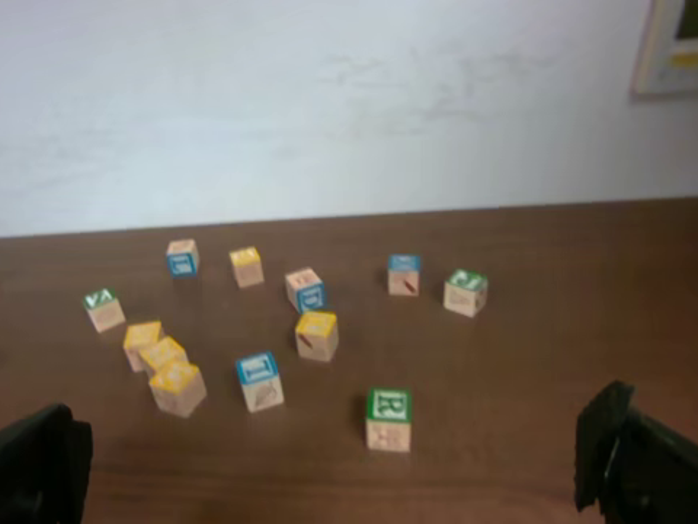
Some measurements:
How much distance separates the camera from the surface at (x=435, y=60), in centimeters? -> 56.2
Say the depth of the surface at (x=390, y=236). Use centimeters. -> 60.9
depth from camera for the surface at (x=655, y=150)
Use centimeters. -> 61.8
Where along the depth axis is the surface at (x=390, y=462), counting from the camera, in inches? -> 13.2
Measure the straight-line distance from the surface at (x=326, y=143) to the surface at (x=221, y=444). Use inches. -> 15.6
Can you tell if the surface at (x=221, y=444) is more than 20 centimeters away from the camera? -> Yes.
